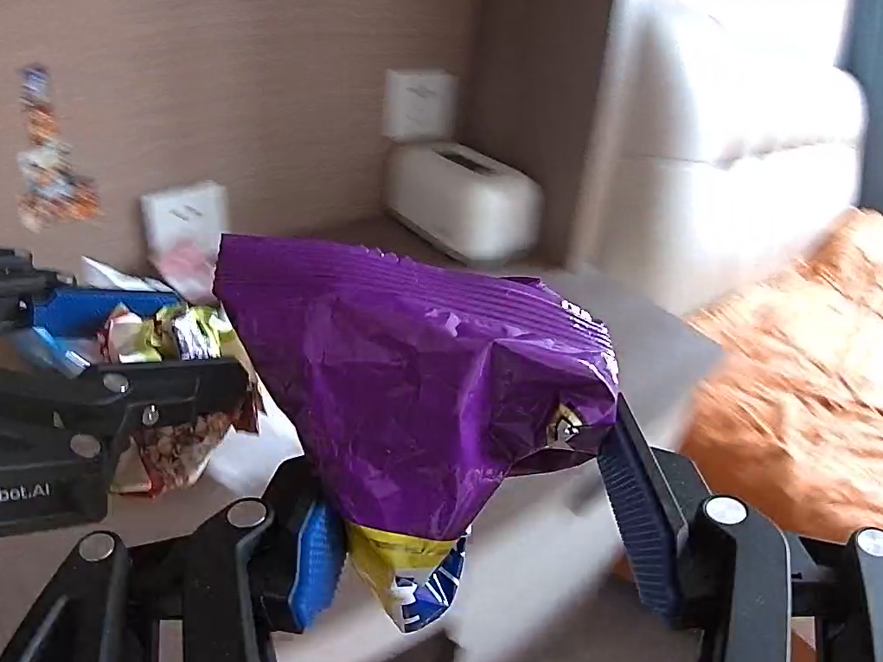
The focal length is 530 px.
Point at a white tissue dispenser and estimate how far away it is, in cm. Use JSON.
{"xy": [475, 208], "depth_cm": 55.6}
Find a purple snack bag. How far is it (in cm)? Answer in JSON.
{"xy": [422, 383], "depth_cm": 8.6}
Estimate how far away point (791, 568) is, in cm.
6.4
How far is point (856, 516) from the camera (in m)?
0.618
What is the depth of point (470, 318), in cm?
9.2
